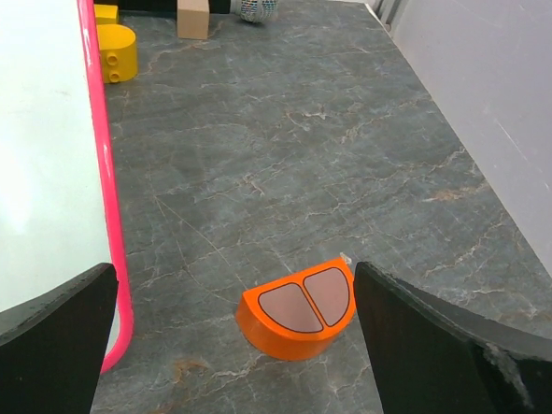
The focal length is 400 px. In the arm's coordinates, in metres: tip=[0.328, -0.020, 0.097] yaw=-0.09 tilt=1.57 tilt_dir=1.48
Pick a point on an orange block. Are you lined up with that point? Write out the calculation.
Orange block: pixel (295, 311)
Where the gripper would land if lowered vertically: (215, 359)
Offset right in the picture: about 0.038 m
Offset up in the picture: about 0.014 m
Picture right, in the arm's axes = (cos(yaw), sin(yaw)) = (cos(-0.09), sin(-0.09)) = (0.996, -0.090)
Picture up, in the arm's axes = (-sin(yaw), cos(yaw)) = (0.090, 0.996)
Move = offset right * picture right + offset up * picture up = 0.038 * (0.996, -0.090) + 0.014 * (0.090, 0.996) = (0.039, 0.011) m
Target = tip + move = (0.328, -0.020) + (0.039, 0.011) = (0.367, -0.009) m
Length of the move = sqrt(0.039^2 + 0.011^2) = 0.041 m
Lined up (within 0.02 m)? 0.041 >= 0.02, so no
